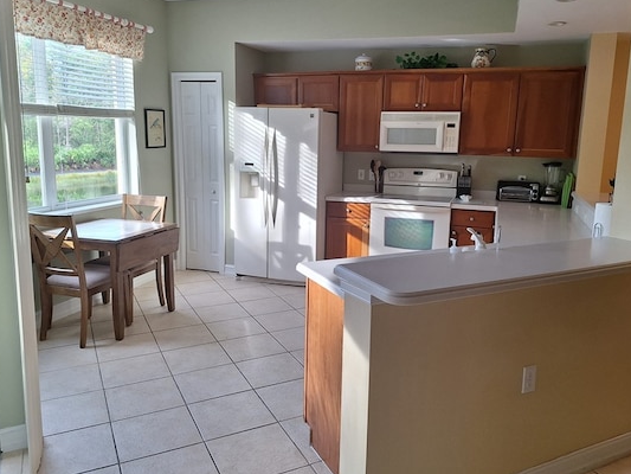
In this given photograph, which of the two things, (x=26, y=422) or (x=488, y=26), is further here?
(x=488, y=26)

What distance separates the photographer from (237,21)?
15.5ft

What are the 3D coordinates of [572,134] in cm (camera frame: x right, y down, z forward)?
(228, -91, 438)

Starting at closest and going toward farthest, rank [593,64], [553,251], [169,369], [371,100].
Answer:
[553,251]
[169,369]
[593,64]
[371,100]

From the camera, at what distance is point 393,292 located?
5.13ft

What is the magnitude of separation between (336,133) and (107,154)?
2.12 m

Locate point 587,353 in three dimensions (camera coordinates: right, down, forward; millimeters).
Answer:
(1158, 495, 2131)

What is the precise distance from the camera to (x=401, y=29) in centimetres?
424

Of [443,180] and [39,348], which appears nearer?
[39,348]

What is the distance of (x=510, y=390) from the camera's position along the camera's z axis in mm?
1990

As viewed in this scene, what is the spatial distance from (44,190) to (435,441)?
3432mm

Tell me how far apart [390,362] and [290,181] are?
125 inches

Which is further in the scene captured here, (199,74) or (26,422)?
(199,74)

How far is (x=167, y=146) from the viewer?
5.09 meters

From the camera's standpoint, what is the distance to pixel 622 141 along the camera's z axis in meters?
2.36

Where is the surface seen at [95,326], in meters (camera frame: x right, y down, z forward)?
(-1.65, 0.67, 3.87)

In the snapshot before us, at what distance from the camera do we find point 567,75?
428 centimetres

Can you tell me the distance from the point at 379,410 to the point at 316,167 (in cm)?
315

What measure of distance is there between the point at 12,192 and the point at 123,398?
1.36m

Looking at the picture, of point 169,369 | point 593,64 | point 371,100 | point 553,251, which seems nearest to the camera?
point 553,251

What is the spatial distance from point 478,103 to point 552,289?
2.97 m

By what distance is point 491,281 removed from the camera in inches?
69.0

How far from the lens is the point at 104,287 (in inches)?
143
